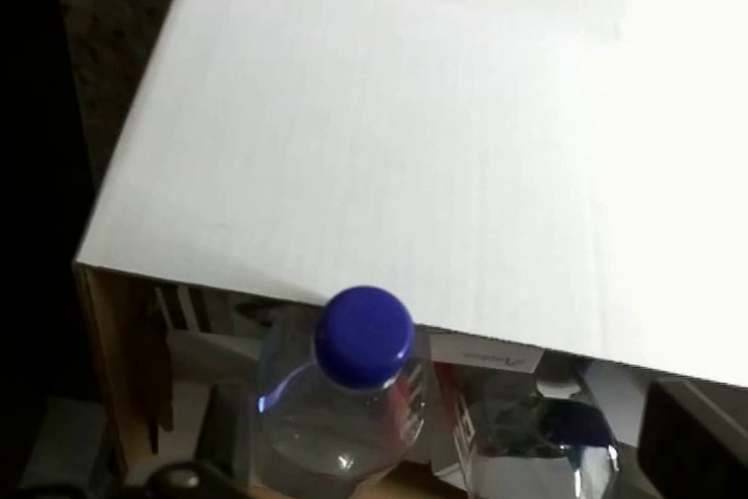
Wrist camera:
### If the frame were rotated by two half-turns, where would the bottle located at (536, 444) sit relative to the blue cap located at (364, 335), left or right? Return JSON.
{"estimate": "right"}

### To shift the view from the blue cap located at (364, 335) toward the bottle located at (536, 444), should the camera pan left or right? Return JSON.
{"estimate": "right"}

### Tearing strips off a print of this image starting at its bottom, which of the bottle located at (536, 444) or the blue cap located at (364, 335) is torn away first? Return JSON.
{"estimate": "the bottle"}

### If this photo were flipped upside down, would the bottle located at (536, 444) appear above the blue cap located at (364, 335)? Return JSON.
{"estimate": "yes"}

